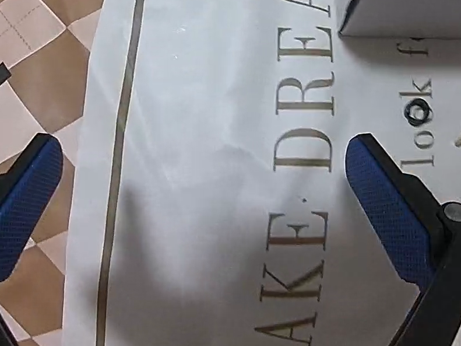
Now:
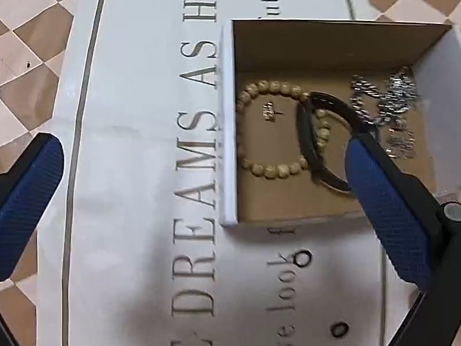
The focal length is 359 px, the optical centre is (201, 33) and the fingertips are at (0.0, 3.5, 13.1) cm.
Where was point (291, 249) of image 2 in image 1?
[426, 76]
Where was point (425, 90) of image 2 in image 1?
out of view
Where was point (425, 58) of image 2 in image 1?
out of view
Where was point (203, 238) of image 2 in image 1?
[317, 54]
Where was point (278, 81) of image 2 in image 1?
out of view
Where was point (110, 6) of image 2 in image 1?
out of view
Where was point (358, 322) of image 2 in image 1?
out of view
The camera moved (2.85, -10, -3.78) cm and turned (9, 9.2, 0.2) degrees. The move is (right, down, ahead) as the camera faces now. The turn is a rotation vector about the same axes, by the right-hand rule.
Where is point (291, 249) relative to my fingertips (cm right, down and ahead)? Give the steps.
Match in image 1: (426, 76)
Lens distortion: too large to triangulate
Estimated depth ≈ 20.8 cm
Right of the camera ≈ 6.2 cm
Down from the camera ≈ 14.7 cm
Offset = (right, down, depth) - fingertips = (6.2, 14.7, 20.8) - (0.0, 3.5, 13.1) = (6.2, 11.2, 7.7) cm
Between the fingers? no
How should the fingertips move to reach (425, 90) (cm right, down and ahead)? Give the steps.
Match in image 1: out of view, so can't triangulate
Estimated depth ≈ 25.4 cm
Right of the camera ≈ 18.7 cm
Down from the camera ≈ 4.7 cm
Offset = (right, down, depth) - fingertips = (18.7, 4.7, 25.4) - (0.0, 3.5, 13.1) = (18.7, 1.2, 12.3) cm
Between the fingers? no
